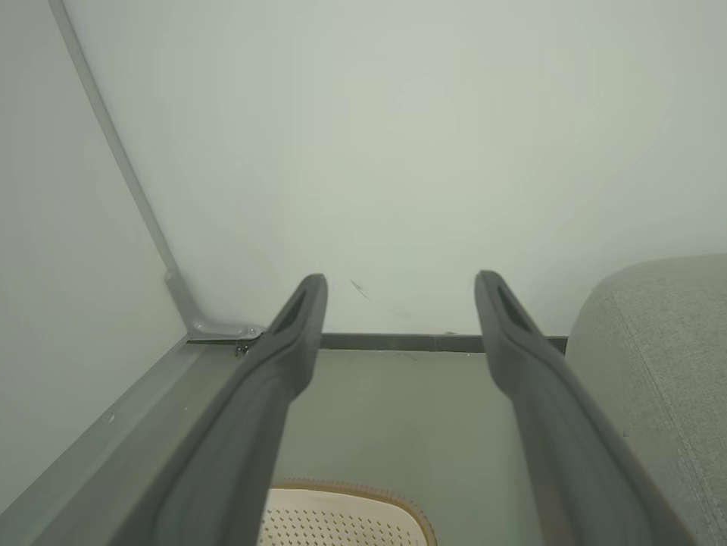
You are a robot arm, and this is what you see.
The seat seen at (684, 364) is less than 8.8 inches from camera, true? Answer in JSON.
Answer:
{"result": false}
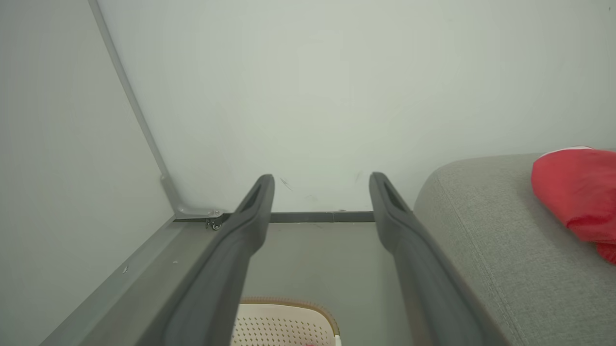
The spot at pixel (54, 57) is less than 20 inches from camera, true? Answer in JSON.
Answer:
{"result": false}
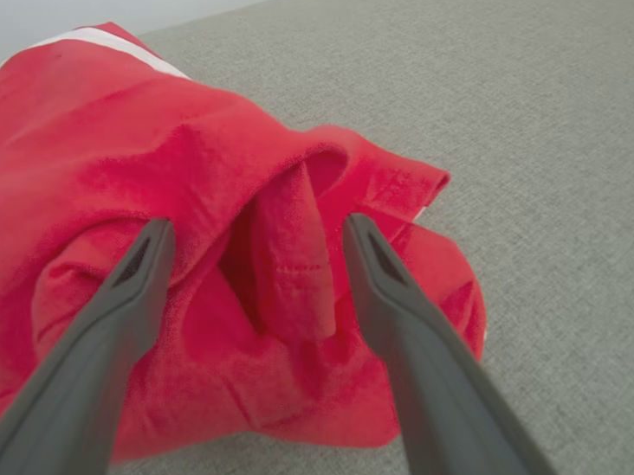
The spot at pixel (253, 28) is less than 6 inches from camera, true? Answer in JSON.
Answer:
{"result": false}
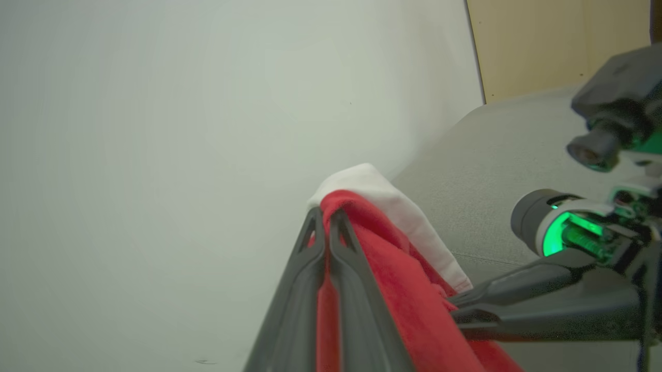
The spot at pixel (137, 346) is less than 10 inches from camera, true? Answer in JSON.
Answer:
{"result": false}
